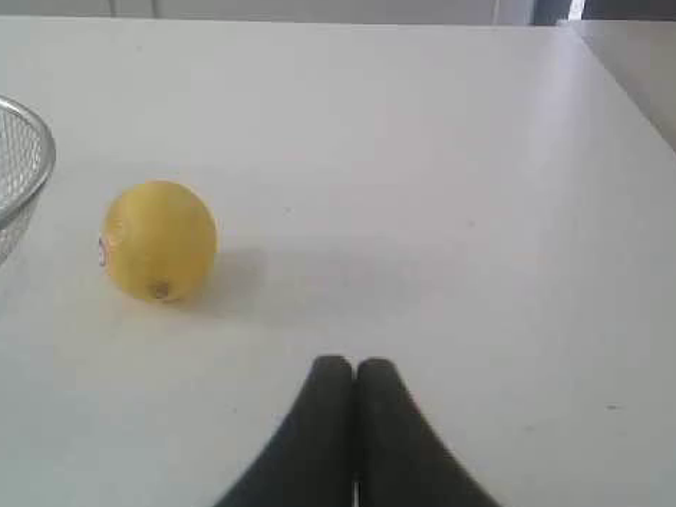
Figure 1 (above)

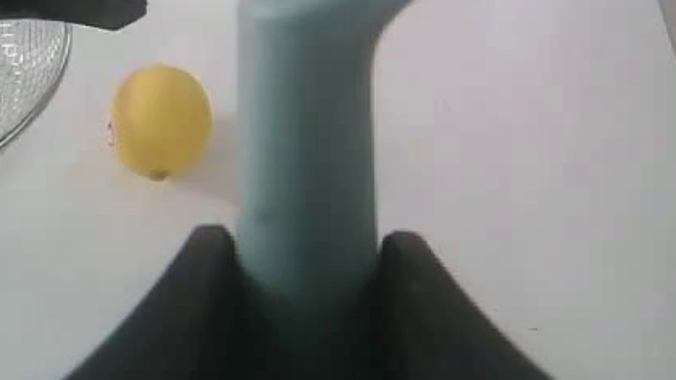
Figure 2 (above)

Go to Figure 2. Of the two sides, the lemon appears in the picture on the left.
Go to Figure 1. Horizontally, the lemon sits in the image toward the left.
